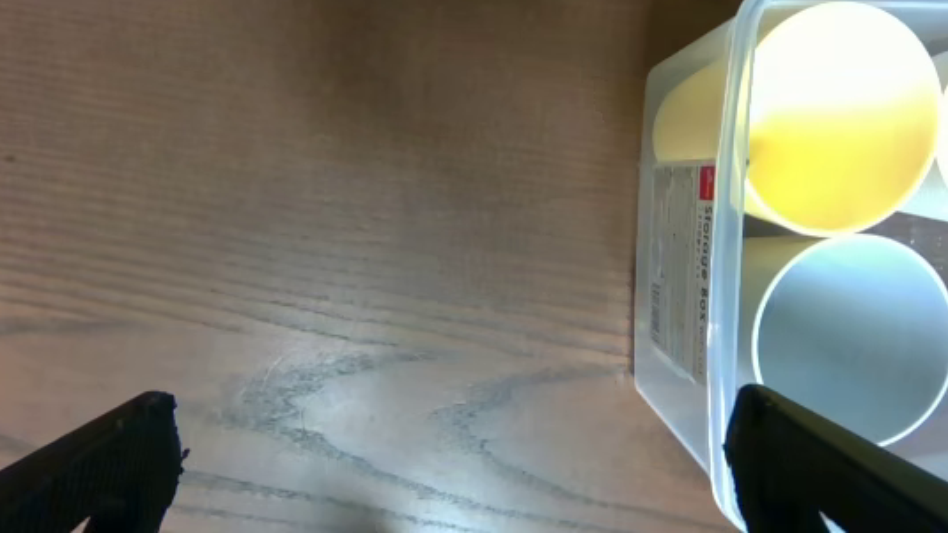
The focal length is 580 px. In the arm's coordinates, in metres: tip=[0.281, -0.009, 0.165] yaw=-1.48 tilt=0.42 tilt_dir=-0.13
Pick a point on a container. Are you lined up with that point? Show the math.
Container: at (677, 270)
Where the gripper would land: (402, 269)
Offset right in the picture ≈ 0.106 m
Offset up in the picture ≈ 0.007 m
Picture right, in the arm's axes = (cos(yaw), sin(yaw)) = (cos(-1.48), sin(-1.48)) = (0.091, -0.996)
Picture up, in the arm's axes = (-sin(yaw), cos(yaw)) = (0.996, 0.091)
Move = offset right × picture right + offset up × picture up = 0.106 × (0.091, -0.996) + 0.007 × (0.996, 0.091) = (0.017, -0.105) m
Target = tip + move = (0.281, -0.009) + (0.017, -0.105) = (0.298, -0.114) m
Distance to move = √(0.017² + (-0.105)²) = 0.106 m
Lined up (within 0.02 m)? 0.106 ≥ 0.02, so no
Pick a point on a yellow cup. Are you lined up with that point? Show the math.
Yellow cup: at (837, 115)
Where the gripper would land: (402, 269)
Offset right in the picture ≈ 0.168 m
Offset up in the picture ≈ 0.069 m
Picture right, in the arm's axes = (cos(yaw), sin(yaw)) = (cos(-1.48), sin(-1.48)) = (0.091, -0.996)
Picture up, in the arm's axes = (-sin(yaw), cos(yaw)) = (0.996, 0.091)
Move = offset right × picture right + offset up × picture up = 0.168 × (0.091, -0.996) + 0.069 × (0.996, 0.091) = (0.084, -0.161) m
Target = tip + move = (0.281, -0.009) + (0.084, -0.161) = (0.365, -0.170) m
Distance to move = √(0.084² + (-0.161)²) = 0.182 m
Lined up (within 0.02 m)? 0.182 ≥ 0.02, so no
